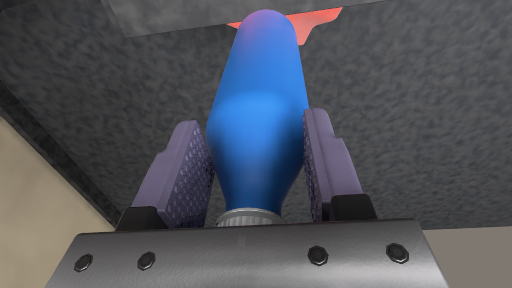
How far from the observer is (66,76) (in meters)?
1.341

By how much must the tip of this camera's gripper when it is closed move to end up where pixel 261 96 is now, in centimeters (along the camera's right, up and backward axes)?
(0.4, 2.4, 0.2)

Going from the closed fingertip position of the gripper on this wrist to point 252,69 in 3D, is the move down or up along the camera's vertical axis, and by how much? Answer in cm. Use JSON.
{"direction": "up", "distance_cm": 4.5}

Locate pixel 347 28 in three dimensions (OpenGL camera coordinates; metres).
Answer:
(0.420, 0.531, -1.138)

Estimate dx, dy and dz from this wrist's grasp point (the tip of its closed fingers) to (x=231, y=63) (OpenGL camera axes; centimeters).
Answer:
(-1.6, 5.6, -4.4)

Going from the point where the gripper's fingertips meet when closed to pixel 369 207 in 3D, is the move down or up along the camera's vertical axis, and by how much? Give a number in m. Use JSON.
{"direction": "down", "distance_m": 0.019}

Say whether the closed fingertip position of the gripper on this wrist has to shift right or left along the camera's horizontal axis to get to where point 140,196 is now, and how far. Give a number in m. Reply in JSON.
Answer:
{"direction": "left", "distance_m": 0.041}

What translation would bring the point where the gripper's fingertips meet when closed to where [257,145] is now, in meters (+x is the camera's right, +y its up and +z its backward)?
(0.002, -0.001, 0.014)

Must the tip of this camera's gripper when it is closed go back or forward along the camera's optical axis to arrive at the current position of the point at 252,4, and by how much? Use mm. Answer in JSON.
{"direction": "forward", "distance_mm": 414}

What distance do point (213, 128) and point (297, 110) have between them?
46 mm

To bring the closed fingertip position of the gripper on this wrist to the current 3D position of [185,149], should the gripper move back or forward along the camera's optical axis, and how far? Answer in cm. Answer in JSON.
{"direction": "back", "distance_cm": 2.6}

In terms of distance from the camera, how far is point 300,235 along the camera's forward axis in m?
0.063

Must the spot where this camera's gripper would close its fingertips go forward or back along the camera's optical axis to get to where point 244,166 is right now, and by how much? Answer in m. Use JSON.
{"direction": "back", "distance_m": 0.018}

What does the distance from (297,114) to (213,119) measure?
46 millimetres

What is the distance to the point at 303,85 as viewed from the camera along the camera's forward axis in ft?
0.551

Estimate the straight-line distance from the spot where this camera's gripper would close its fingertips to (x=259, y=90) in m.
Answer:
0.028

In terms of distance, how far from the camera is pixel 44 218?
63.25 inches

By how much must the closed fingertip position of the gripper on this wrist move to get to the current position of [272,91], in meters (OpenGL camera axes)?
(0.010, 0.028, -0.001)

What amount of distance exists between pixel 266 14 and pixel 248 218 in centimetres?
20.5

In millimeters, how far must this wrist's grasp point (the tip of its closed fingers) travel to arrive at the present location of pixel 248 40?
99
